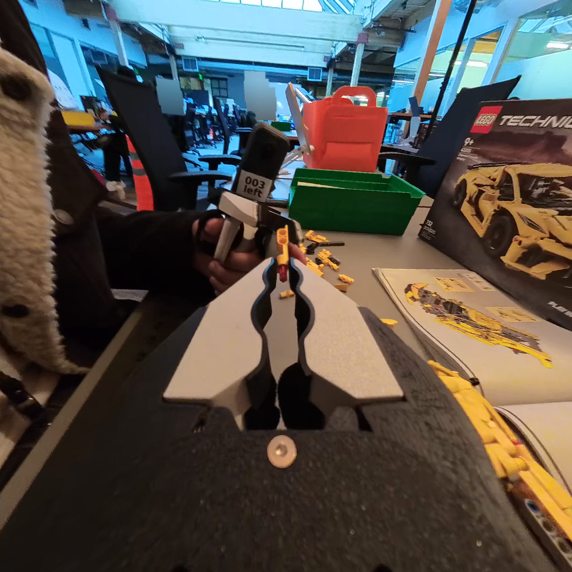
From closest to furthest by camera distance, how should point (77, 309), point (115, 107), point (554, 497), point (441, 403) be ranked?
point (441, 403)
point (554, 497)
point (77, 309)
point (115, 107)

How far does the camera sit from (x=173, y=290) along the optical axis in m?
0.346

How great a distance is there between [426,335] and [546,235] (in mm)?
250

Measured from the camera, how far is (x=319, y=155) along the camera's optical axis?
100.0 centimetres

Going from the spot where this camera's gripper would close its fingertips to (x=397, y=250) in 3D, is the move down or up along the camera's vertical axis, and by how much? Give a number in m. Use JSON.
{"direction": "up", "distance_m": 0.060}

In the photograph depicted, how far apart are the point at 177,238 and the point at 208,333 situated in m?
0.287

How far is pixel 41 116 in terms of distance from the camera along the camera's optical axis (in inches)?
5.91

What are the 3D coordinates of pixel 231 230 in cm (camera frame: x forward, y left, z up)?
(19.4, 4.4, 4.5)

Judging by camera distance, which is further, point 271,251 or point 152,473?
point 271,251

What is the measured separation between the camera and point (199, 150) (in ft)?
15.672

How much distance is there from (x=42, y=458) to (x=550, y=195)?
0.635 m

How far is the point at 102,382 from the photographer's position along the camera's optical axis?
20.3 centimetres

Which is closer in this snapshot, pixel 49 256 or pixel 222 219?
pixel 49 256

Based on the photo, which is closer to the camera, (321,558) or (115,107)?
(321,558)

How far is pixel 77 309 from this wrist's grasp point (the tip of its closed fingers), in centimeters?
24.5

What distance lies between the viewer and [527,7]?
3.599m

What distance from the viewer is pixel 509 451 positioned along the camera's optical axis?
14.2 cm

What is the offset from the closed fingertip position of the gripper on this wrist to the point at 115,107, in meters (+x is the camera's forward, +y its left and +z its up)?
(0.677, 0.588, 0.601)

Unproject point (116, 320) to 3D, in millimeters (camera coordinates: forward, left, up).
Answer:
(299, 212, -43)

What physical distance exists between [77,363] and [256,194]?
269mm

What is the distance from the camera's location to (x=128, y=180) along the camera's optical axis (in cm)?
318.3

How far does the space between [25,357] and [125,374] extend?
0.088 meters

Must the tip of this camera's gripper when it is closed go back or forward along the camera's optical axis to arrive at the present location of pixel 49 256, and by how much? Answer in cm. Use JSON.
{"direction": "forward", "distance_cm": 2.7}

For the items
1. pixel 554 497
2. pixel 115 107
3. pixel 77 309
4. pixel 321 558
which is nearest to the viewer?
pixel 321 558

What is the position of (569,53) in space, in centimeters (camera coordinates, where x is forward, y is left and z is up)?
(327.8, -387.6, 317.2)

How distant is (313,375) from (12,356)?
0.273m

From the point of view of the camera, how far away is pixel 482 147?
430mm
